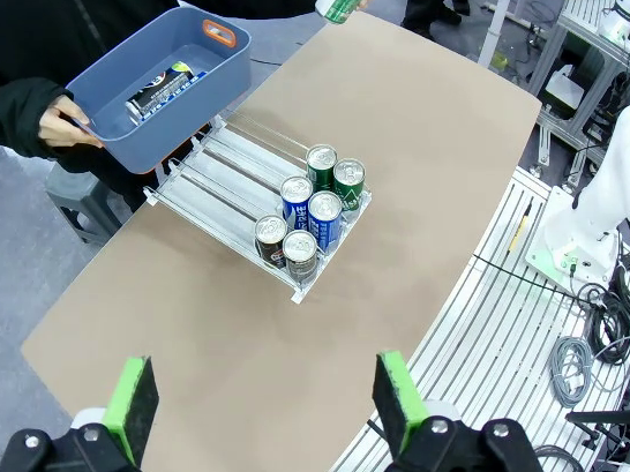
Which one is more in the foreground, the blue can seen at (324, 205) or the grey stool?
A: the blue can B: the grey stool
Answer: A
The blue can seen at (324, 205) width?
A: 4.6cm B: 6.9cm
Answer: A
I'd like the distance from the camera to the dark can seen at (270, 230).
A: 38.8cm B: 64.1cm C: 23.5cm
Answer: B
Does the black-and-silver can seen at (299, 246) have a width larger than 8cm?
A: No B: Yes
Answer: A
